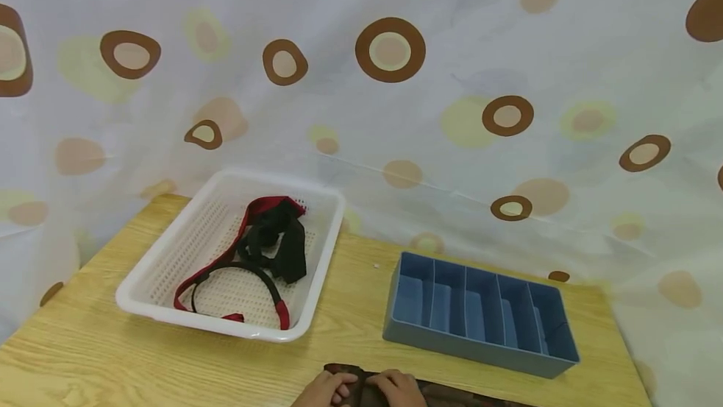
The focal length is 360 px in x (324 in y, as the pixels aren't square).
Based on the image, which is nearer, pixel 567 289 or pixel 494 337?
pixel 494 337

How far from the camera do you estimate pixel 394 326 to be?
24.84 inches

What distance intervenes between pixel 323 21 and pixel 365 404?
0.608 m

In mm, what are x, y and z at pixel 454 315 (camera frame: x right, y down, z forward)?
(173, 230, 685)

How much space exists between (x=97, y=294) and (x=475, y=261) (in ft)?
2.281

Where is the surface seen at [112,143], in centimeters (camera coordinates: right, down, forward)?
(-39.5, -10.6, 59.2)

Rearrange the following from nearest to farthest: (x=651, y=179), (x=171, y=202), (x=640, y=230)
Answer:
(x=651, y=179) → (x=640, y=230) → (x=171, y=202)

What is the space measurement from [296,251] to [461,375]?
0.370 meters

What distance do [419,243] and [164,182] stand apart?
0.542m

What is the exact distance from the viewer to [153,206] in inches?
29.87

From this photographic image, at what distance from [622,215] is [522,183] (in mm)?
194

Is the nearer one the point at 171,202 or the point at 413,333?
the point at 413,333

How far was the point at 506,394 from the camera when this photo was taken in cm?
58.3

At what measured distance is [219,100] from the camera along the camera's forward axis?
0.587 metres

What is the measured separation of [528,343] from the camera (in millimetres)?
666

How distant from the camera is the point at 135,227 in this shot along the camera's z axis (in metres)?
0.719

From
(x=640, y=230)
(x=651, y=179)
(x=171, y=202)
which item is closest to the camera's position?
(x=651, y=179)

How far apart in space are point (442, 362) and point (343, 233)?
1.093ft

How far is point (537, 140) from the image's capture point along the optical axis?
1.847 ft

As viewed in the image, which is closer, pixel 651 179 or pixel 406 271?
pixel 651 179

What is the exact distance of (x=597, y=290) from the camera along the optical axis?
770 mm

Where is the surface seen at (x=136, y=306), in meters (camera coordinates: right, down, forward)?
(-0.301, 0.153, 0.513)

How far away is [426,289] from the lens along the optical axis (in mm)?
708
